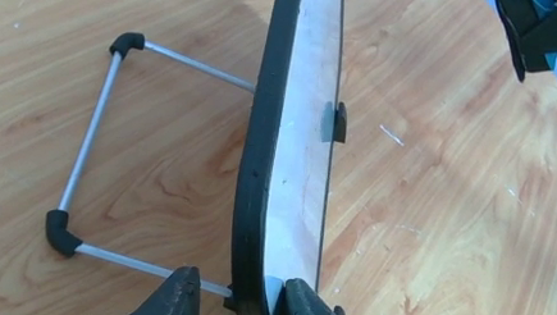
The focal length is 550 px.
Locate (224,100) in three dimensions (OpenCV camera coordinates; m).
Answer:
(-0.038, -0.039, 0.387)

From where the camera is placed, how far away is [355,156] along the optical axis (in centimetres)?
43.2

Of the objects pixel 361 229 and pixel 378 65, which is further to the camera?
pixel 378 65

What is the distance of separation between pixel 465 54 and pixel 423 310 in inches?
13.96

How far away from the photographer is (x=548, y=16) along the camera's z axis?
0.37 m

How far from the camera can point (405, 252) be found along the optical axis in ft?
1.32

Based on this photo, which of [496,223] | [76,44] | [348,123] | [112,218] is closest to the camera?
[112,218]

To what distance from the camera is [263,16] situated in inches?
18.50

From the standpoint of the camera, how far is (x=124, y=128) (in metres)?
0.33

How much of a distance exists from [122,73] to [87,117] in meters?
0.05

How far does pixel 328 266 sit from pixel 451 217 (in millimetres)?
150

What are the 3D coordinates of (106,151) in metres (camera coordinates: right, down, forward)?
(-0.098, -0.003, 0.312)

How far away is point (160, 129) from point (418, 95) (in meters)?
0.28

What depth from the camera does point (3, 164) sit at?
10.76 inches

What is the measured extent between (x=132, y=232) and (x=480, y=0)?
0.62 metres

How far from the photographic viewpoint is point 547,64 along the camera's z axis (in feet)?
1.26

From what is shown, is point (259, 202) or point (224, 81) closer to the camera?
point (259, 202)

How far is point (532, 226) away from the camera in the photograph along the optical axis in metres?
0.52

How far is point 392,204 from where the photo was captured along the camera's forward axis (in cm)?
42.5

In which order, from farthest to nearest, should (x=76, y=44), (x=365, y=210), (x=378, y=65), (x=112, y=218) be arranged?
(x=378, y=65) > (x=365, y=210) > (x=76, y=44) > (x=112, y=218)

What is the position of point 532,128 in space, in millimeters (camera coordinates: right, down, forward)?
(276, -30, 627)

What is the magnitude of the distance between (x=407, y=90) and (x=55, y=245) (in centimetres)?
36.6

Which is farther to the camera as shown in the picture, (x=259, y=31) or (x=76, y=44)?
(x=259, y=31)
